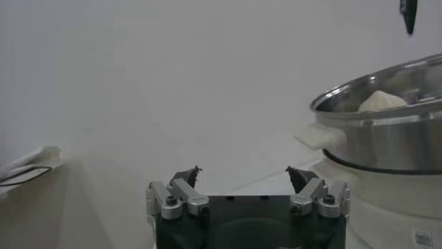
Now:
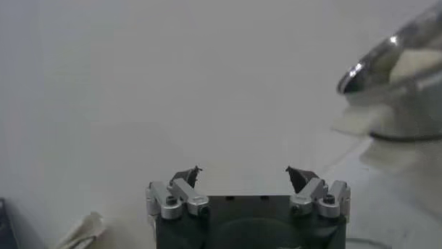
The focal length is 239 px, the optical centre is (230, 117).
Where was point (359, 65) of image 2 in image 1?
[337, 90]
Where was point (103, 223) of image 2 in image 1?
[61, 158]
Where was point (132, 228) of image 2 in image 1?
[89, 170]
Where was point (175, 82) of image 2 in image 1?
[171, 47]
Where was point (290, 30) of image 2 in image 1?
[293, 35]
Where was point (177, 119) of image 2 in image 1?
[162, 83]
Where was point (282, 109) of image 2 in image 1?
[261, 106]
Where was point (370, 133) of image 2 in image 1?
[323, 149]
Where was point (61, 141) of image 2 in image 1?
[39, 67]
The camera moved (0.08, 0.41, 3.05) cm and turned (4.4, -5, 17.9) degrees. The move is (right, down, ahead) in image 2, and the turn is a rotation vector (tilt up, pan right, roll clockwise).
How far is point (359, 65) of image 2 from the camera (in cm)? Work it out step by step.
Same point in image 1: (337, 90)
Lens distortion: small
Corrected for the turn = (337, 90) rotated by (-4.4, 5, -17.9) degrees = (350, 72)
Parallax in x = 350 - 359 = -9 px, too small to triangulate
Depth ~ 39.9 cm
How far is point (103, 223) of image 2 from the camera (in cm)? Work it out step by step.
Same point in image 1: (61, 158)
Lens distortion: small
Corrected for the turn = (61, 158) rotated by (-4.4, 5, -17.9) degrees = (109, 220)
Parallax in x = 109 - 103 = 6 px, too small to triangulate
Depth ~ 65.3 cm
